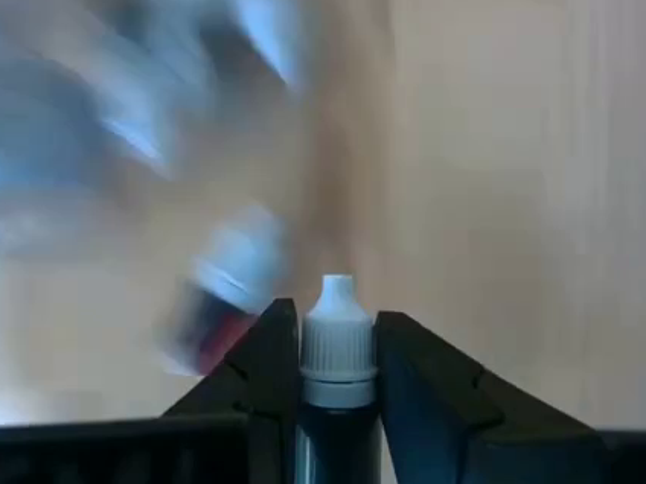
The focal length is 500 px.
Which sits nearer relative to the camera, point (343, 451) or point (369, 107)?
point (343, 451)

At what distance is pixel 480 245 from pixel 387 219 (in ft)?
0.082

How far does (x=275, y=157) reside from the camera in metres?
0.133

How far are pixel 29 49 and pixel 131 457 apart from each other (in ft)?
0.508

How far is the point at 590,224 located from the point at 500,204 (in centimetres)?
2.2

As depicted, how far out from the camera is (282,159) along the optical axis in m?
0.133

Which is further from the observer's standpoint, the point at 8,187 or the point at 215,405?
the point at 8,187

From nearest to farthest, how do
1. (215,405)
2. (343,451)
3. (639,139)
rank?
(215,405), (343,451), (639,139)

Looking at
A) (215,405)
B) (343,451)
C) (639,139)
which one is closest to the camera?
(215,405)

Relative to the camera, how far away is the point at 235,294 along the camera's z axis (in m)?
0.125

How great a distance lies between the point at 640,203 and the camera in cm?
12.4

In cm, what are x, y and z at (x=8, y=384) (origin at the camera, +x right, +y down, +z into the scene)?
(-10.3, 4.7, 15.5)

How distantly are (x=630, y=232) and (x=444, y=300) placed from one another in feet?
0.157

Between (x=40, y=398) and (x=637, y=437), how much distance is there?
16.7 cm

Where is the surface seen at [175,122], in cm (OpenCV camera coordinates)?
(-4.0, -3.3, 13.4)

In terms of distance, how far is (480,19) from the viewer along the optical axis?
13.0 cm

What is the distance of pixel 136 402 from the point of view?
14.7 cm

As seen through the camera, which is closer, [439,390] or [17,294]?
[439,390]

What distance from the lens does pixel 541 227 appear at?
12.8cm

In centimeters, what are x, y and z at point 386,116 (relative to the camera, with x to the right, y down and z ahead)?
(1.7, -3.4, 13.4)

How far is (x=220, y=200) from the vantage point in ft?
0.445

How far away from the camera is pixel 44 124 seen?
14.6 centimetres

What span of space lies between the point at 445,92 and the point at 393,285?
0.174 ft
